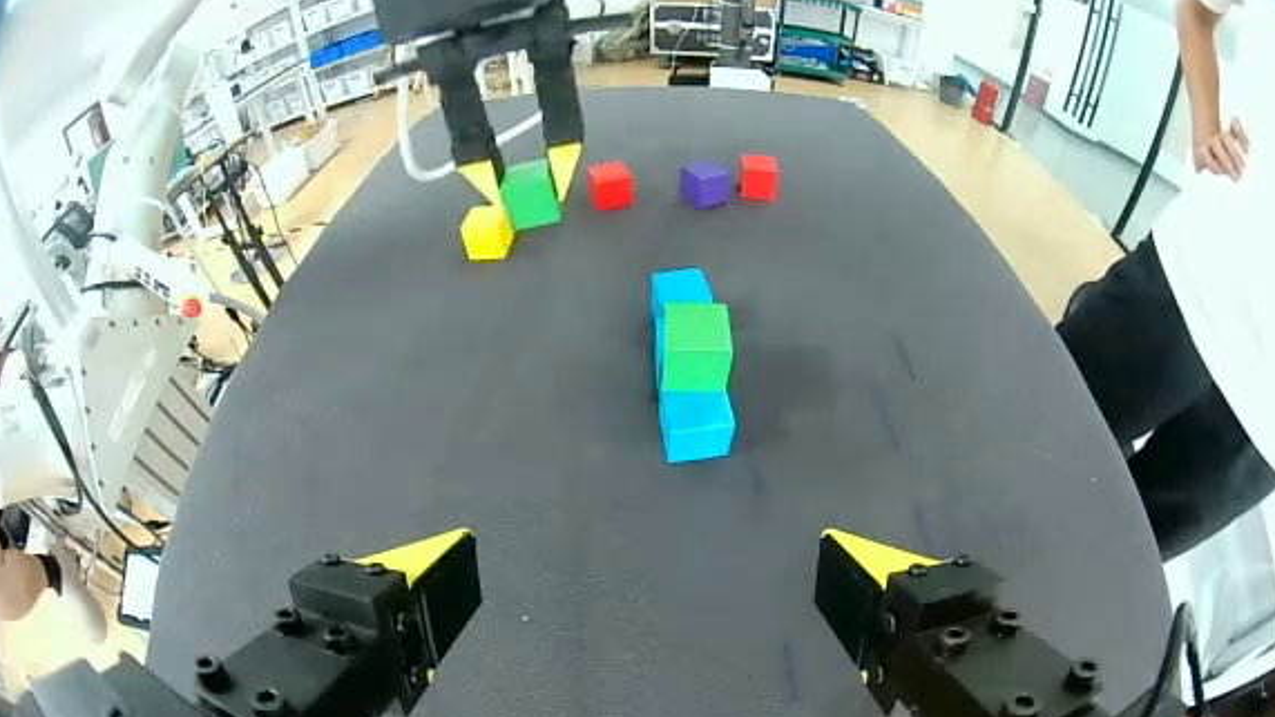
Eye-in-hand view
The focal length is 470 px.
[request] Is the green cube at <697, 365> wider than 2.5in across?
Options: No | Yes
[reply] No
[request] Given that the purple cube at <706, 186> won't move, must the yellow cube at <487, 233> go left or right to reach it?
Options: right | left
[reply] right
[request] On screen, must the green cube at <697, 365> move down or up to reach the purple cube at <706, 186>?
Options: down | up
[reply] up
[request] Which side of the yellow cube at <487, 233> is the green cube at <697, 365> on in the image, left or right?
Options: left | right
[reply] right
